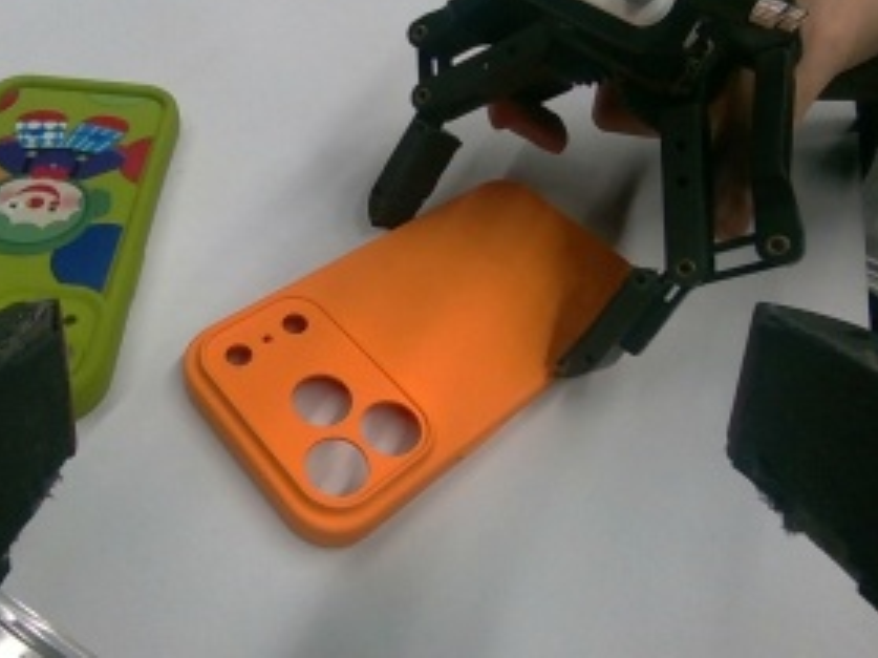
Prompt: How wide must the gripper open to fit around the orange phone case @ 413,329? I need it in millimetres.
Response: about 76 millimetres

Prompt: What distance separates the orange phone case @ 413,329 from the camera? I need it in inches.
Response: about 8.4 inches

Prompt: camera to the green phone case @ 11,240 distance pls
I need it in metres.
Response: about 0.220 metres

